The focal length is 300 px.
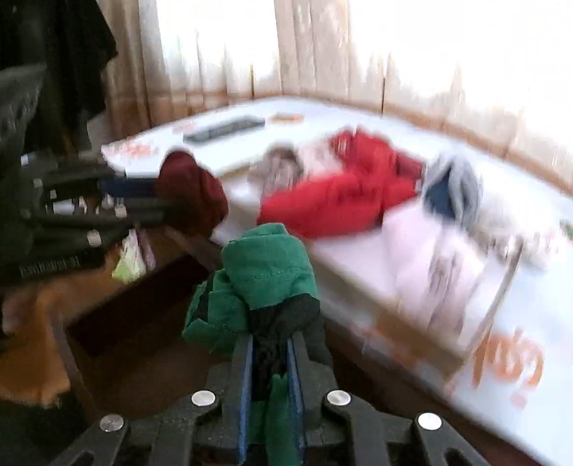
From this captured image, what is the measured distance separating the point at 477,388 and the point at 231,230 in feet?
0.85

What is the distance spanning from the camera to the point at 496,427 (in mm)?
126

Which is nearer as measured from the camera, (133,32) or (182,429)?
(182,429)

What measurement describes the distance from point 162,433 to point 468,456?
0.249ft

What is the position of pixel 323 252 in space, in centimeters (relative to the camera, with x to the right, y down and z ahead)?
(3.3, 1.7, 27.0)

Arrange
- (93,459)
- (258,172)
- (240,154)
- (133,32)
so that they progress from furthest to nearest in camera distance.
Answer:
1. (133,32)
2. (240,154)
3. (258,172)
4. (93,459)

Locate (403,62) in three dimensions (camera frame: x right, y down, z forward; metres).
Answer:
(0.268, -0.390, 0.562)

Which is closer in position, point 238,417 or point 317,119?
point 238,417

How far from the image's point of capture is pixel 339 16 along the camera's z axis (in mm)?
588

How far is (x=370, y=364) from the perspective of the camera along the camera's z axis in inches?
7.49

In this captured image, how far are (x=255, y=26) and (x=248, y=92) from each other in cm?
23.9

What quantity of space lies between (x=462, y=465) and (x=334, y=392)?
4.3cm

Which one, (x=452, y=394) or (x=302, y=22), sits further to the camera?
(x=302, y=22)

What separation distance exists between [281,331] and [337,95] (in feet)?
2.53

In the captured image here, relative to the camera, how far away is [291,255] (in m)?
0.13

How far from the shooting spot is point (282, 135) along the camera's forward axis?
537mm

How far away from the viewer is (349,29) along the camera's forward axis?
594mm

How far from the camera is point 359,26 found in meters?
0.57

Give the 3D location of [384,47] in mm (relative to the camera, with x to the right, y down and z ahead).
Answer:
(230, -430, 569)

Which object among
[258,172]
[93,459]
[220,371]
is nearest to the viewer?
[93,459]

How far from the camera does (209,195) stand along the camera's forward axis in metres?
0.23

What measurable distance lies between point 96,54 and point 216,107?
0.59 meters

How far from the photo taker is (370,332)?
196mm
